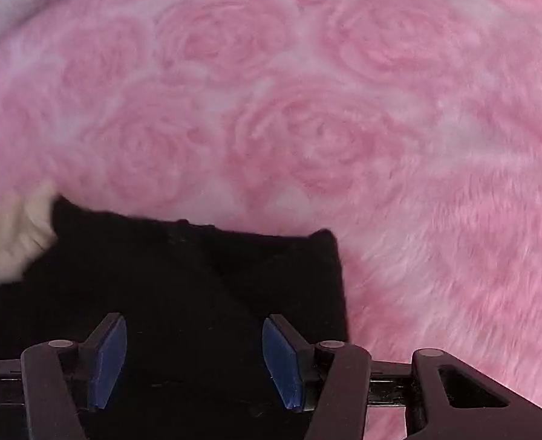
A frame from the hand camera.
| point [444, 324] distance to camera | 0.21m |
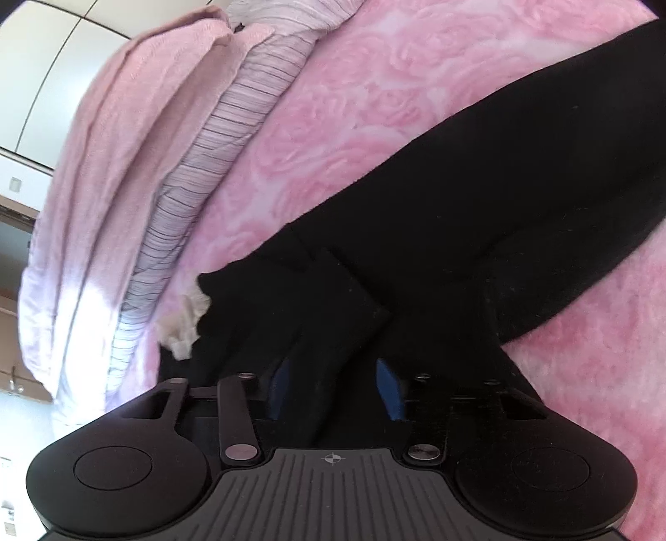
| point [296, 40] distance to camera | 0.29m |
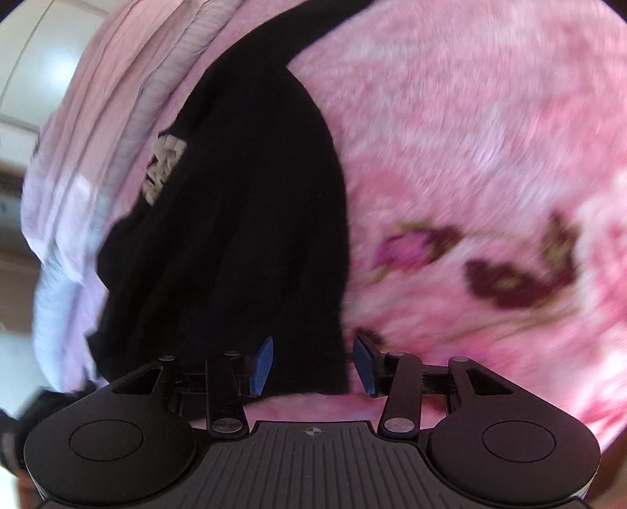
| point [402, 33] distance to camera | 0.21m |
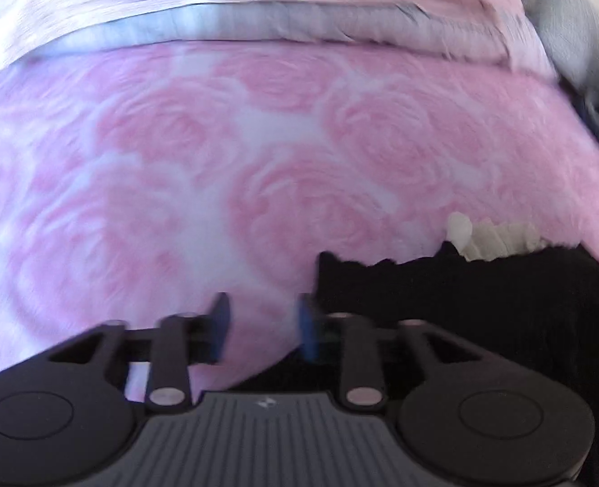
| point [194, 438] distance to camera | 0.05m |
